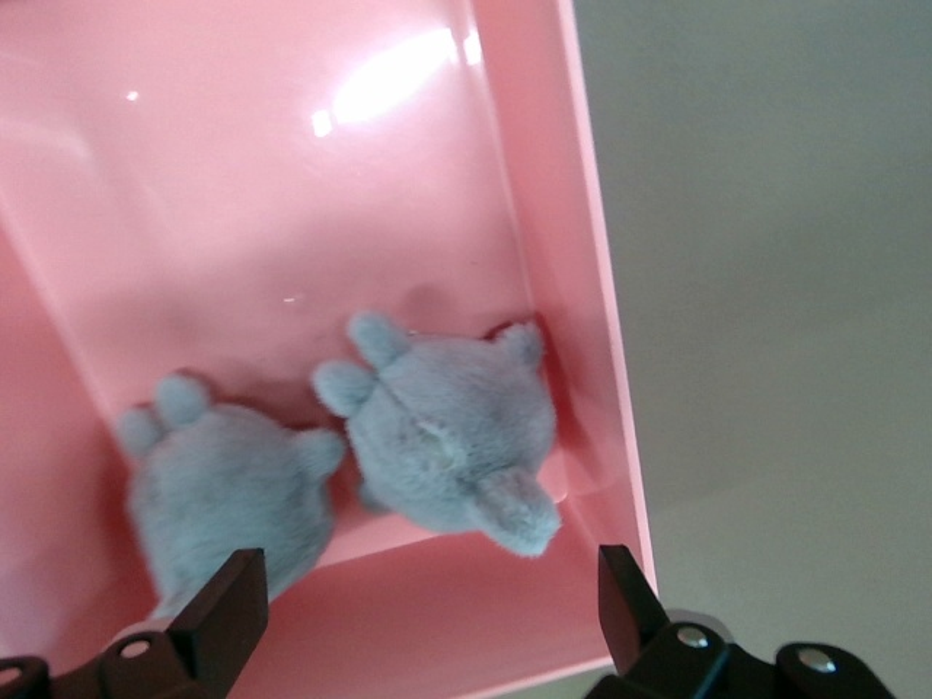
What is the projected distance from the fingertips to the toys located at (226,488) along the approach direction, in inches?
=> 2.8 inches in the pointing direction.
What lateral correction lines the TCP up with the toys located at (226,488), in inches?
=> 3.6 inches to the left, roughly.
